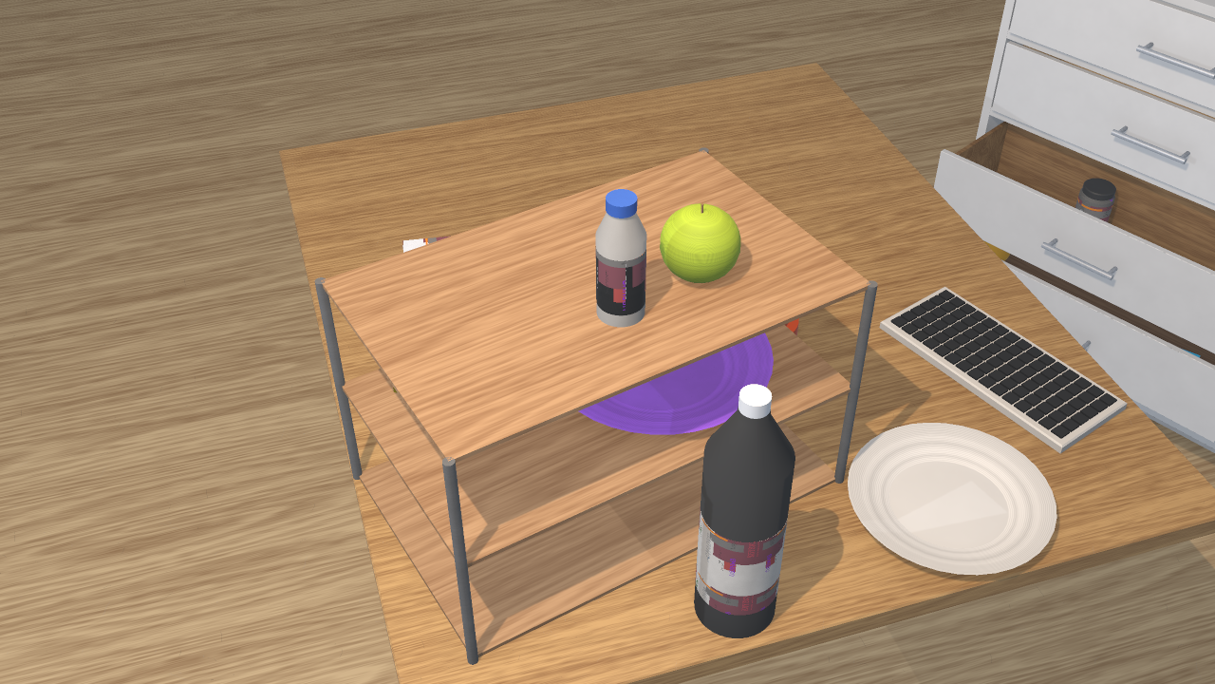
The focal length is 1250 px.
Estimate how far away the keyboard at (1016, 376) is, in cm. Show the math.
Actual size ~ 29.7 cm
Opposite edges: (910, 306), (1095, 429)
Apparent size = sqrt((1095 - 910)**2 + (429 - 306)**2) = 222 px
Distance = focal length * actual size / apparent size = 1250 * 29.7 / 222 = 167.2 cm
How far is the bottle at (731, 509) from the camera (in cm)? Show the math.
Actual size ~ 8.5 cm
Opposite edges: (700, 505), (787, 517)
Apparent size = sqrt((787 - 700)**2 + (517 - 505)**2) = 88 px
Distance = focal length * actual size / apparent size = 1250 * 8.5 / 88 = 120.7 cm
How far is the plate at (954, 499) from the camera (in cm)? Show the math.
Actual size ~ 23.6 cm
Opposite edges: (851, 467), (1054, 530)
Apparent size = sqrt((1054 - 851)**2 + (530 - 467)**2) = 213 px
Distance = focal length * actual size / apparent size = 1250 * 23.6 / 213 = 138.5 cm
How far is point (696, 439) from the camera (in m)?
1.336
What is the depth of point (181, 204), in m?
3.185
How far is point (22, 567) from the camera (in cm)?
229.2
